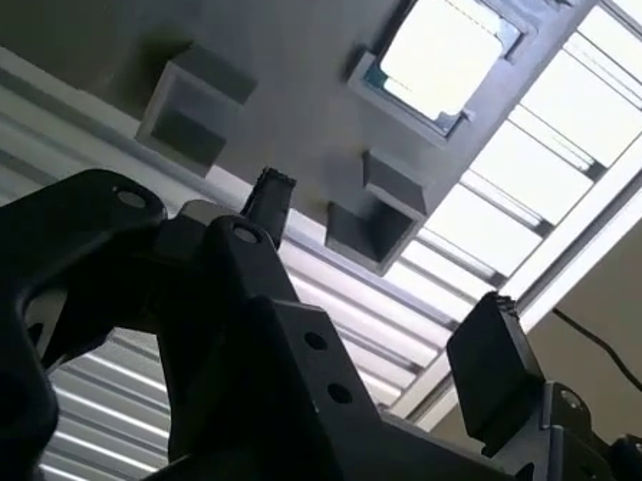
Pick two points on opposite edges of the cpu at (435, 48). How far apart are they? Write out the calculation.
True size ≈ 4.3 cm
Endpoints: (401, 23), (481, 81)
Size in the image = √((481 − 401)² + (81 − 23)²) = 99 px
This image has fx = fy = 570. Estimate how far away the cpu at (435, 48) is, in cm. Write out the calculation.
Distance from the camera = focal length × true size / size in the image = 570 × 4.3 / 99 = 24.8 cm
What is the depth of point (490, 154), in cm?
28.7
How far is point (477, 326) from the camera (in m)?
0.147
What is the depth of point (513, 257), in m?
0.319
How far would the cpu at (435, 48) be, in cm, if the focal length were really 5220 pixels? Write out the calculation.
Distance from the camera = focal length × true size / size in the image = 5220 × 4.3 / 99 = 226.7 cm
